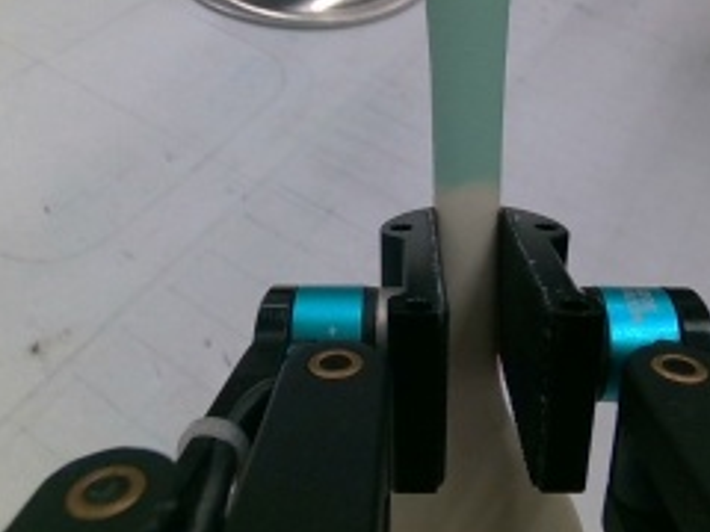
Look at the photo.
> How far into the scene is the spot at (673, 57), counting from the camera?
31.3 centimetres.
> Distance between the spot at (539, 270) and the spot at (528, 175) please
18.7 centimetres.
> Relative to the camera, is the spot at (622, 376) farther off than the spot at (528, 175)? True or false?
False.
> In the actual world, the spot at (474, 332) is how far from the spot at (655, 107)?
24.2 centimetres.
